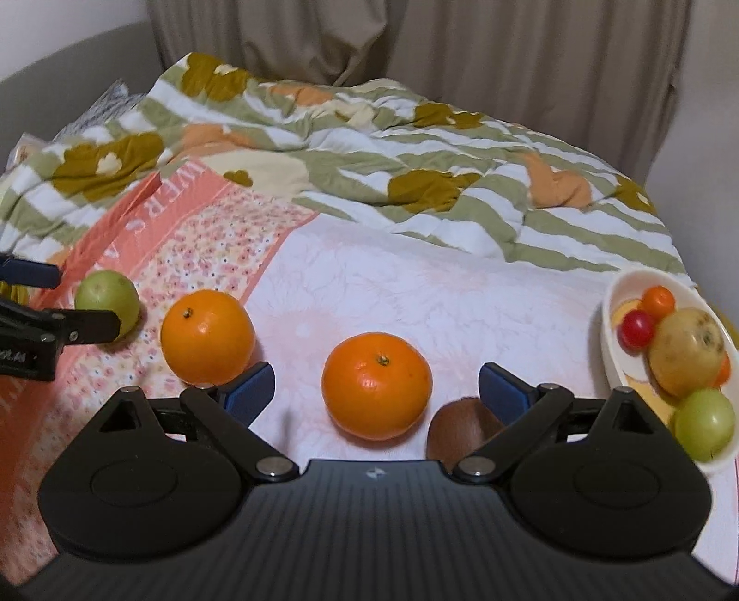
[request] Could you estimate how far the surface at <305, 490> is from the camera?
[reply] Approx. 5.0cm
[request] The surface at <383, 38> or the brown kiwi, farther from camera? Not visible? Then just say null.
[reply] The surface at <383, 38>
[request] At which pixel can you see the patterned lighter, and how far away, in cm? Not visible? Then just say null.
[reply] null
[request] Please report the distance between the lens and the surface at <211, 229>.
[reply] Approx. 28.7cm
